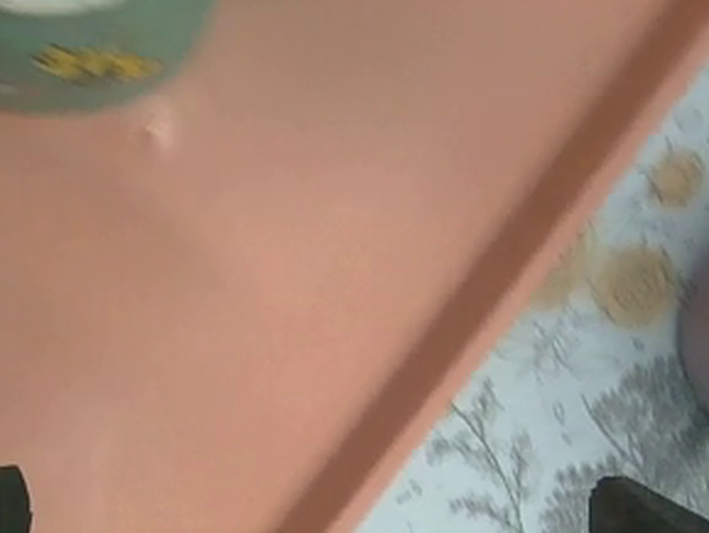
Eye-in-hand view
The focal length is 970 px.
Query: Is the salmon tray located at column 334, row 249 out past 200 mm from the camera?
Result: yes
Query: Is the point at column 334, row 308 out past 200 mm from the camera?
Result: yes
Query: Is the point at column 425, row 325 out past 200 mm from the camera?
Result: yes
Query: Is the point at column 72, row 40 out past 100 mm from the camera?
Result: yes
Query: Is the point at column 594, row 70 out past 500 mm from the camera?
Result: no
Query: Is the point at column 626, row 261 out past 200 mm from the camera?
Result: yes
